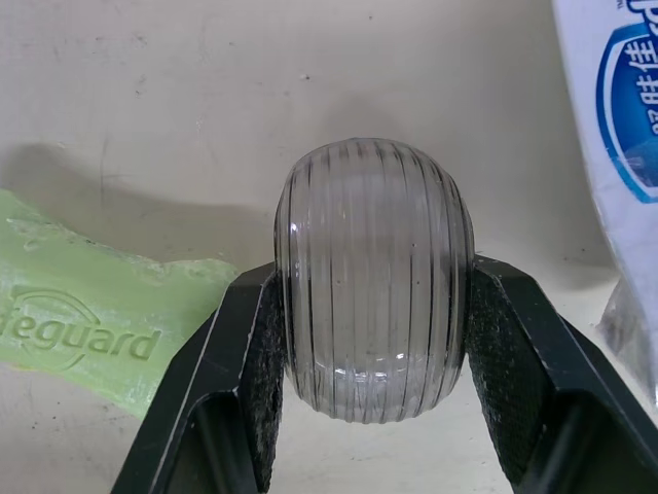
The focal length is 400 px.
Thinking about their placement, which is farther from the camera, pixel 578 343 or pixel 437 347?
pixel 437 347

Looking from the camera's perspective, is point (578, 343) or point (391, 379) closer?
point (578, 343)

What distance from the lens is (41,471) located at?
0.132 metres

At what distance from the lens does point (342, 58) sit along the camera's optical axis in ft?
0.349

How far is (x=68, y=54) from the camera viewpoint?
0.382ft

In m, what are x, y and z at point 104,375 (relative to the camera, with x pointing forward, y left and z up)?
(0.096, 0.055, -0.031)

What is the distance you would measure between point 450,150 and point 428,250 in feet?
0.098

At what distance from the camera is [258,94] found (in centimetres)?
11.0

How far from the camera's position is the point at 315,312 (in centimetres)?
8.4

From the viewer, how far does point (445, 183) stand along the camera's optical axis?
0.092m

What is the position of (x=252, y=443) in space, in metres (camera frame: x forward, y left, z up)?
(0.065, 0.013, -0.032)

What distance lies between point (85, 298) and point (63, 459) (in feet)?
0.237

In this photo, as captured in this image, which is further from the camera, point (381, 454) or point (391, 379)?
point (381, 454)

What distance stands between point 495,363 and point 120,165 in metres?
0.111

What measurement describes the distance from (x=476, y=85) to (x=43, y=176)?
12.7 centimetres

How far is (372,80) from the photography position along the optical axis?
4.10 inches

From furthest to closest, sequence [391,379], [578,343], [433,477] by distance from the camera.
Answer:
[433,477] → [391,379] → [578,343]

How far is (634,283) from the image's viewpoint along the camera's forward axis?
86 millimetres

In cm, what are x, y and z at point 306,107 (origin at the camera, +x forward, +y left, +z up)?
(10.6, 0.6, 3.7)

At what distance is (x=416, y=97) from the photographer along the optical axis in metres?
0.102

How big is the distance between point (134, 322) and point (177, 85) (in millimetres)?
66

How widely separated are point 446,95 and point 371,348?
65mm

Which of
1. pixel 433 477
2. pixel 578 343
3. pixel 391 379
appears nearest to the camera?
pixel 578 343
